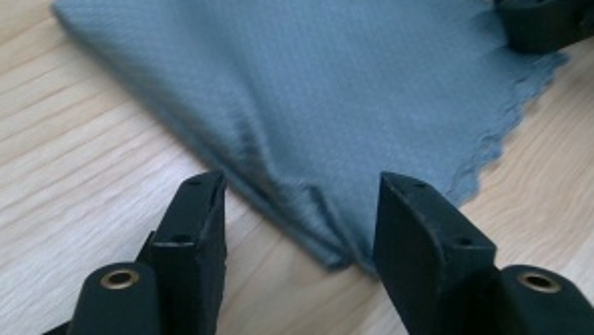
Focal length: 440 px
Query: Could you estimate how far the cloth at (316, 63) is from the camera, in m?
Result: Close to 0.141 m.
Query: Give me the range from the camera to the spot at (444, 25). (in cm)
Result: Its depth is about 15.9 cm.
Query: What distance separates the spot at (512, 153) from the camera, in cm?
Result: 13.8 cm, roughly.
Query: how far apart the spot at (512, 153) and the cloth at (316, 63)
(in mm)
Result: My estimate is 66 mm.
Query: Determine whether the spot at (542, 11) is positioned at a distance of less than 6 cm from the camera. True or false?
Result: false
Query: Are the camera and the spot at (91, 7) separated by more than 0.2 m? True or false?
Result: false
